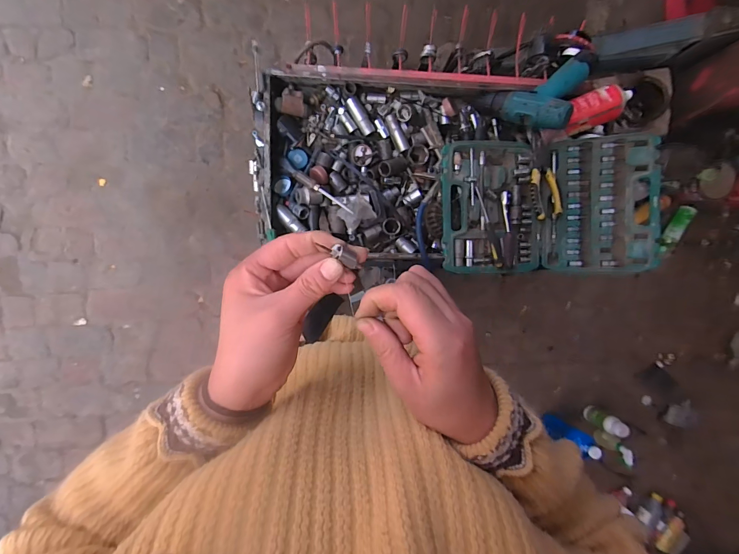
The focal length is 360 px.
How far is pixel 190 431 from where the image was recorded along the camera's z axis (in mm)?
249

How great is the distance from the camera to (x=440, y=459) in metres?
0.236

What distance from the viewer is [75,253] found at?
1.304 metres

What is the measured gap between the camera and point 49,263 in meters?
1.304

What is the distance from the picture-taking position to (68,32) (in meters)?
1.259

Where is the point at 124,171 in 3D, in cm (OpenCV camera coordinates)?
(-89.7, -38.4, 131.0)

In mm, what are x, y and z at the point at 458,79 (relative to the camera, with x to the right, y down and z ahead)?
(169, -374, 677)

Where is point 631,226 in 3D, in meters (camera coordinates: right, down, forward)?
(0.459, -0.089, 0.629)

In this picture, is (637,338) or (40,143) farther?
(637,338)

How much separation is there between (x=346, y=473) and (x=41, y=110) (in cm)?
169.9

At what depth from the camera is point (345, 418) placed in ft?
0.888

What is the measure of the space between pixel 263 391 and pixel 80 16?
5.536 feet

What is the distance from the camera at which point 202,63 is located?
1.286m

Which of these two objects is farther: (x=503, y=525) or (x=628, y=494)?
(x=628, y=494)

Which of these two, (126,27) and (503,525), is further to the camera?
(126,27)

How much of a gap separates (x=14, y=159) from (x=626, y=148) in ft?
6.009

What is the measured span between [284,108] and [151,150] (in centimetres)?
91.9

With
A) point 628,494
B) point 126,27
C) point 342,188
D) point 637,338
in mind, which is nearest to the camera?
point 342,188

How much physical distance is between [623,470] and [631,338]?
665 mm

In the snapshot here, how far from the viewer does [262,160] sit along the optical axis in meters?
0.657

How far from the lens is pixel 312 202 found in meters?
0.694

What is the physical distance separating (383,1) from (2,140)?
1439 mm

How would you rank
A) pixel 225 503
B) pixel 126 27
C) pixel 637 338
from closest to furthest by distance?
1. pixel 225 503
2. pixel 126 27
3. pixel 637 338
